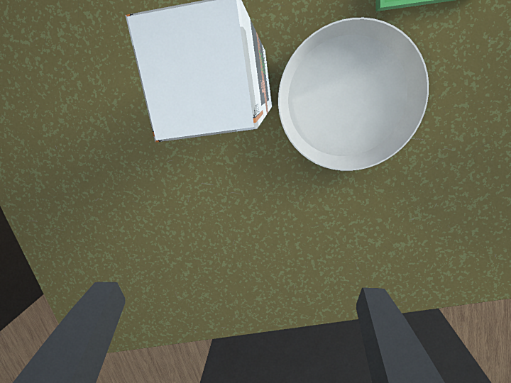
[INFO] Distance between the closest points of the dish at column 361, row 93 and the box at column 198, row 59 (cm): 0.6 cm
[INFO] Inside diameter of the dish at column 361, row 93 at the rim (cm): 10.0 cm
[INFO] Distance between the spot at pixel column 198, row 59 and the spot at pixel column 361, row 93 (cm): 16.9 cm
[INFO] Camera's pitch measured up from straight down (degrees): 18 degrees
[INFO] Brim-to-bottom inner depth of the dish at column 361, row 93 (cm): 1.8 cm
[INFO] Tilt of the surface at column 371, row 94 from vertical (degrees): 90 degrees
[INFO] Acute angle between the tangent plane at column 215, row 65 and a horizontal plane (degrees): 0 degrees
